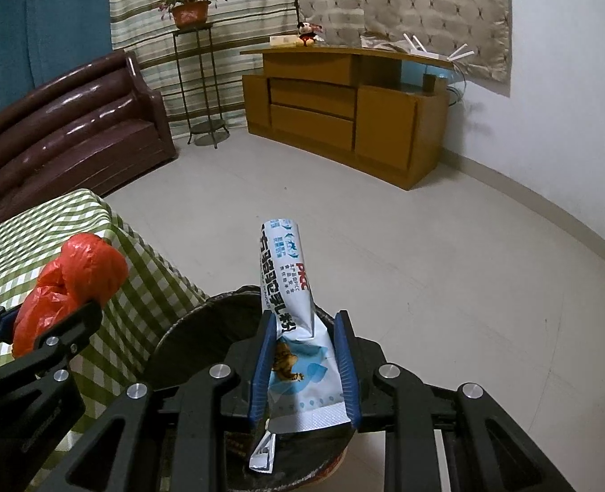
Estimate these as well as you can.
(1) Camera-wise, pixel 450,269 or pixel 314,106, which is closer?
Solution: pixel 450,269
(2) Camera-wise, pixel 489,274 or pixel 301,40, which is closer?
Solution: pixel 489,274
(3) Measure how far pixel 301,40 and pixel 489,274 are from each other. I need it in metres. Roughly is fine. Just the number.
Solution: 1.6
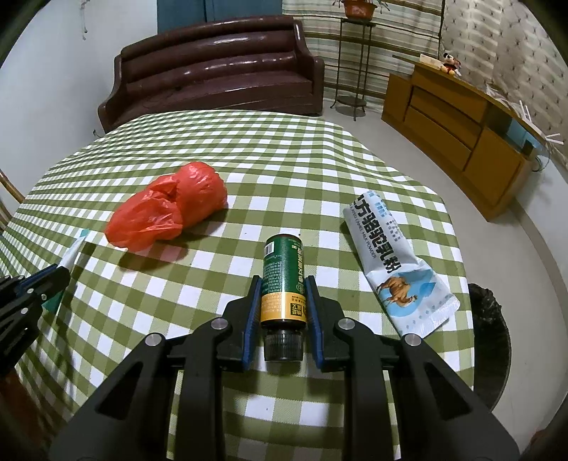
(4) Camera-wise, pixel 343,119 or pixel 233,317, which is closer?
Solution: pixel 233,317
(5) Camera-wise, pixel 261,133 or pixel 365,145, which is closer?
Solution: pixel 261,133
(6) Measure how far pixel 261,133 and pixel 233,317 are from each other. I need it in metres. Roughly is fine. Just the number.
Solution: 0.3
